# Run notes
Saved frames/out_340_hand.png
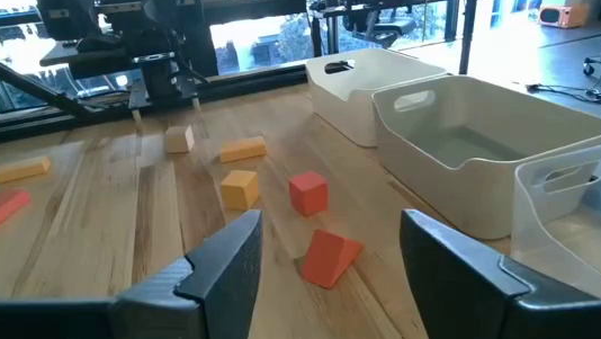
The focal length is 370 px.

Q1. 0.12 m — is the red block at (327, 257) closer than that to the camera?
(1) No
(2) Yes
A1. (1)

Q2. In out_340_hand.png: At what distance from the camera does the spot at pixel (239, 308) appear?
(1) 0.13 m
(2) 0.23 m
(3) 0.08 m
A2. (3)

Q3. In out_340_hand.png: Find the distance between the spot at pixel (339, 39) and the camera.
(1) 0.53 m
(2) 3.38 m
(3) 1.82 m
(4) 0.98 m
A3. (2)

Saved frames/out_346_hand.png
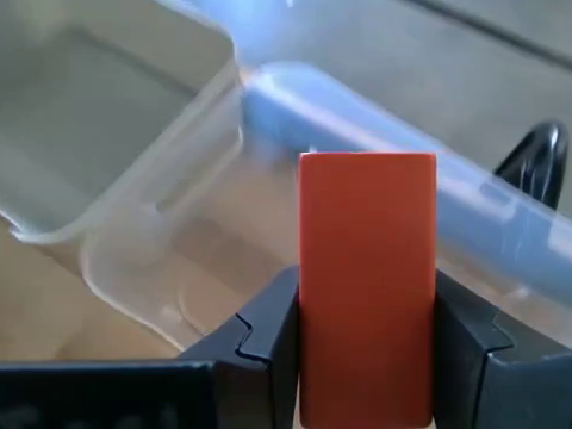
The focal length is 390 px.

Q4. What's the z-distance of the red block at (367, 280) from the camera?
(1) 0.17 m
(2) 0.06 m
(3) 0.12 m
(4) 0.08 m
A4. (4)

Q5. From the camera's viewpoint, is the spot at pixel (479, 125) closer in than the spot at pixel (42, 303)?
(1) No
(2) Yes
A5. (1)

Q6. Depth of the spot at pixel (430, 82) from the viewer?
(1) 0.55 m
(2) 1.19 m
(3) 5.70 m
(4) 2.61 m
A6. (2)

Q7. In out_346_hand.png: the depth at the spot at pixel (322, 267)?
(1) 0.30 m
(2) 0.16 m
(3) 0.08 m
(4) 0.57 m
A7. (3)

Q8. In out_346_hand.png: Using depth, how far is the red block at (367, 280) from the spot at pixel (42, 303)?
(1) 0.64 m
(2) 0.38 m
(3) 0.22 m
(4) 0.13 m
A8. (3)

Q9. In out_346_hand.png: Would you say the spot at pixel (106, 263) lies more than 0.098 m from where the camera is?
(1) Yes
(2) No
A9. (1)

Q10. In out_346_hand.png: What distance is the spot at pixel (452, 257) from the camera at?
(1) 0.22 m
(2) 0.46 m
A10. (1)

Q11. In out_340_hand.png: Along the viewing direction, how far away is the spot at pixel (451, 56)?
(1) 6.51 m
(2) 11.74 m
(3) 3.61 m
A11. (3)

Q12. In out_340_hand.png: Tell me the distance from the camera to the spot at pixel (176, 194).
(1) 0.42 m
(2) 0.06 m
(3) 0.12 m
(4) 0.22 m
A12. (1)

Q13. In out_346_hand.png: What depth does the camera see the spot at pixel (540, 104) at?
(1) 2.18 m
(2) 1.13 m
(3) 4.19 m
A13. (2)

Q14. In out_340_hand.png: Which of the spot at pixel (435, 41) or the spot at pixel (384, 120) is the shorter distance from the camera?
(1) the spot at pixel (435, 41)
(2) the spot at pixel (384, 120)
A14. (2)

